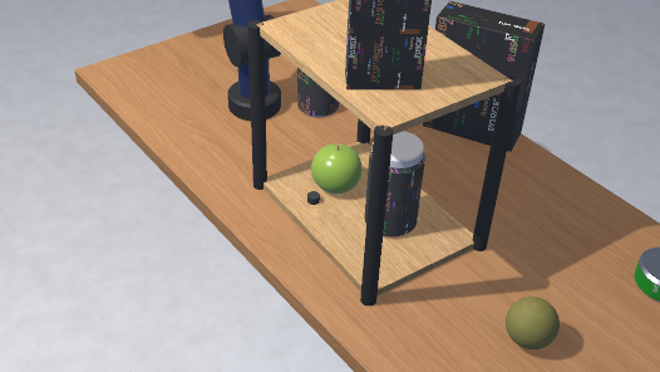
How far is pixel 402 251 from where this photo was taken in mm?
1200

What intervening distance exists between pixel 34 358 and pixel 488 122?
1.287 metres

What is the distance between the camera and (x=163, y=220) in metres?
2.441

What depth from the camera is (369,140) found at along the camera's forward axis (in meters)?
1.401

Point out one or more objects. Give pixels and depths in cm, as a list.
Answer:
- jar (402,184): 115.4 cm
- box (388,15): 96.3 cm
- ball (532,323): 104.4 cm

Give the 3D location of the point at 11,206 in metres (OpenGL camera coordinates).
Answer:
(-0.939, -0.061, -2.465)

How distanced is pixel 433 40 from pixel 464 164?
0.314 m

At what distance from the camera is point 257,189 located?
1315 mm

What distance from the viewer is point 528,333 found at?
41.20 inches

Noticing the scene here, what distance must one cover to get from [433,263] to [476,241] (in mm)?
77

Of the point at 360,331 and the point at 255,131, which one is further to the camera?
the point at 255,131

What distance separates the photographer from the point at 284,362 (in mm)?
2057

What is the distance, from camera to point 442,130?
144.7 cm

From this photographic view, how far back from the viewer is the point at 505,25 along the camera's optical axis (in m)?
1.310

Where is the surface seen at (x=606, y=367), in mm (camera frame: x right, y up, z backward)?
(349, -229, -1068)

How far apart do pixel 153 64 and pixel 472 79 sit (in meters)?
0.747
